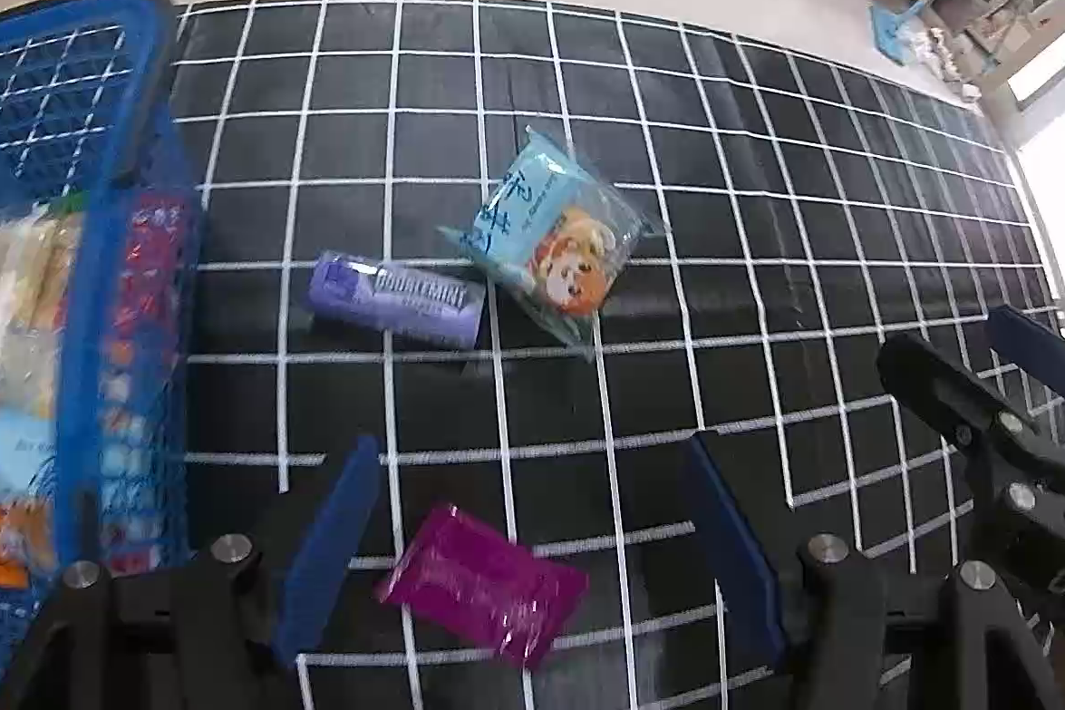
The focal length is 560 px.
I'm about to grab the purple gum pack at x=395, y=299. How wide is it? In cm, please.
3.0 centimetres

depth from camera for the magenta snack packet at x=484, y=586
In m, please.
0.214 metres

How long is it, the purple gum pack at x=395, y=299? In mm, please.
78 millimetres

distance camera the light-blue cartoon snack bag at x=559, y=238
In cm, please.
24.6 centimetres

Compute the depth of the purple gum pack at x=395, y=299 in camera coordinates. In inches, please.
9.3 inches

